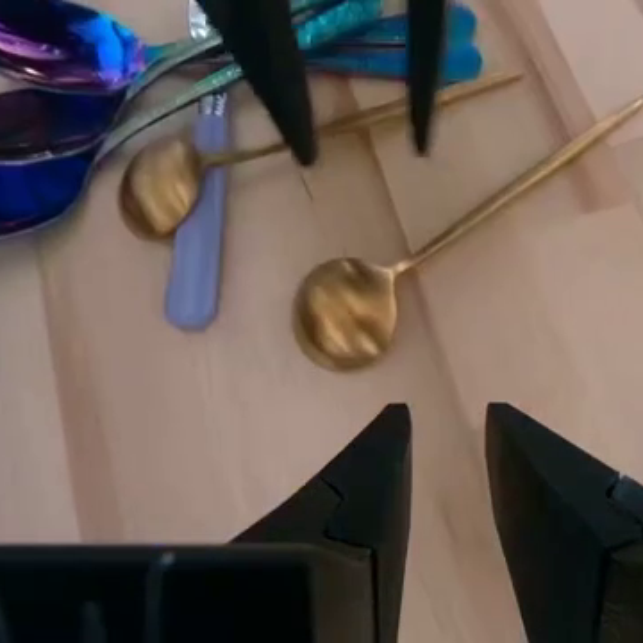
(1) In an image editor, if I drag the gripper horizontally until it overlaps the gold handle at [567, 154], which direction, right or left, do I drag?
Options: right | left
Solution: right
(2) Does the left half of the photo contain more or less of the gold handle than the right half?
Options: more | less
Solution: less
